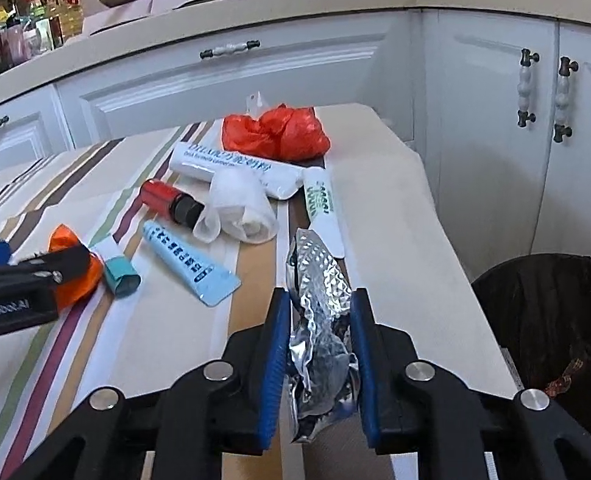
Prompt: What's the distance to the point at (216,133) from the camera position?
A: 0.44 m B: 0.76 m
Response: A

Prompt: distance from the point at (236,105) to the point at (386,74)?
A: 0.33 m B: 0.09 m C: 0.17 m D: 0.05 m
Response: A

Prompt: Please determine how far apart the point at (187,45) and the point at (50,388) are.
A: 1.38 m B: 2.85 m C: 0.67 m
Response: C

